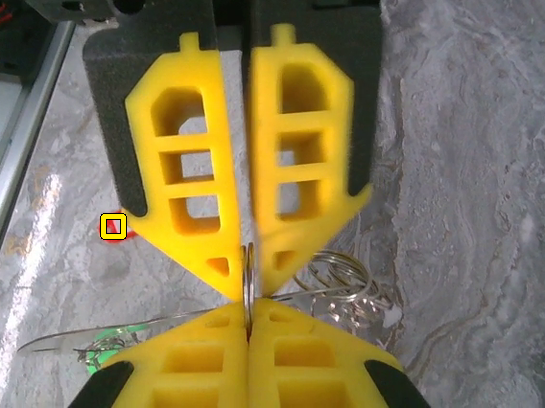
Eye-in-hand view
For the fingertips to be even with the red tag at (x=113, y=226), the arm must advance 16.5 cm.
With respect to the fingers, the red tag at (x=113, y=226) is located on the left.
